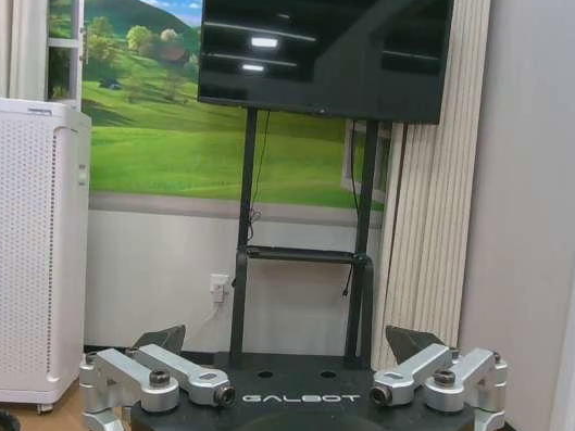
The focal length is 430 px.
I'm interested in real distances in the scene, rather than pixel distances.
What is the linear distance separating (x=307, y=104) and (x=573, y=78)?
0.881 meters

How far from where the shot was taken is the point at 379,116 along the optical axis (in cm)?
172.0

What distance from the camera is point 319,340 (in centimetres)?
201.2

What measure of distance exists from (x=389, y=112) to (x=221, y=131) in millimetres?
716

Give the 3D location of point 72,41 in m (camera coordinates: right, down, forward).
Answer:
(-0.917, -0.741, 1.791)

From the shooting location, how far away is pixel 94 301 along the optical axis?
1.873 m

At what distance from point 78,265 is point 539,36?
6.161ft

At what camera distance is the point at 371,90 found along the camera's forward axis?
1703mm

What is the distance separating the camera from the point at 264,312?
1.970 m

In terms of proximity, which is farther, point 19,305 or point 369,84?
point 369,84

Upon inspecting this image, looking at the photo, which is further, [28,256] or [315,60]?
[315,60]

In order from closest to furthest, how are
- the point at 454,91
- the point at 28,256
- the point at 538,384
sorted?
the point at 28,256 < the point at 538,384 < the point at 454,91

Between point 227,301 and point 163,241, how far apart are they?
1.317 ft

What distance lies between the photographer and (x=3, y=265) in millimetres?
1321

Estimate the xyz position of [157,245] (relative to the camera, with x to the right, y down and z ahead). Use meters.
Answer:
(-0.591, 0.138, 1.894)

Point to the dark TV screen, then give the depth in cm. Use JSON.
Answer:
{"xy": [325, 43], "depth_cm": 165.8}

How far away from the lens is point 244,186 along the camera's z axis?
1.780m

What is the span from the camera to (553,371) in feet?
4.646
